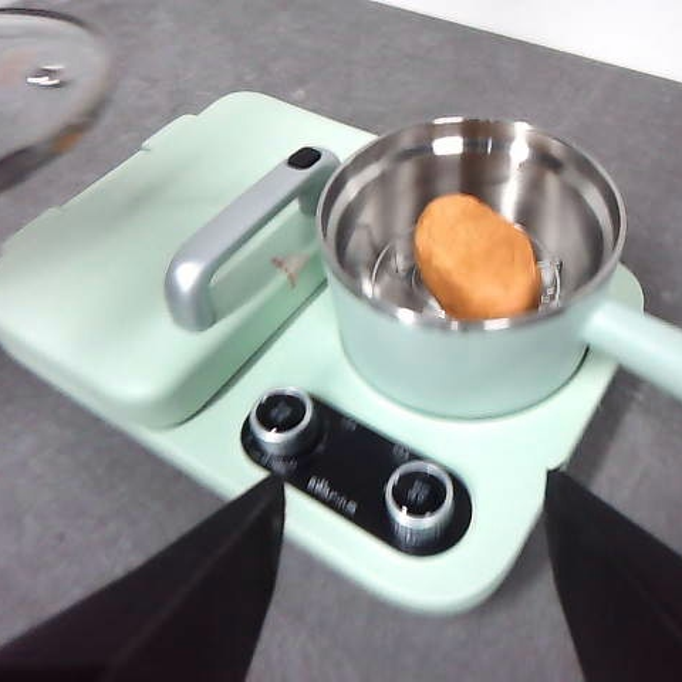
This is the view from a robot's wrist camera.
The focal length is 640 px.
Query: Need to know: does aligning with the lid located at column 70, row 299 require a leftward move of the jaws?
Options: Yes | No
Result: Yes
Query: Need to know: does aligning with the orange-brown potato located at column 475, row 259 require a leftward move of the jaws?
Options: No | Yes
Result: No
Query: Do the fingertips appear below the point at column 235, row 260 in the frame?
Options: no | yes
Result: yes
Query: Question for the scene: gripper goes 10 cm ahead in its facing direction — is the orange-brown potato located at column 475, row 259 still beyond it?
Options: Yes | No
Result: Yes
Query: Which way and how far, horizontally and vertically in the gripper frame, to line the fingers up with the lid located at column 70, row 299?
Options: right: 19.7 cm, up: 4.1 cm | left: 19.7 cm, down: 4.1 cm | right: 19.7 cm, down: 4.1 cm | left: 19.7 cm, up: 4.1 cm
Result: left: 19.7 cm, down: 4.1 cm
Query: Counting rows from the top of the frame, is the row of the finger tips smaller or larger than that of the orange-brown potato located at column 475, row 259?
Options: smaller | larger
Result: larger
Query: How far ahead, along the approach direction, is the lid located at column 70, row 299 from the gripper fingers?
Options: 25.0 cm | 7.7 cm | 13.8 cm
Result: 25.0 cm
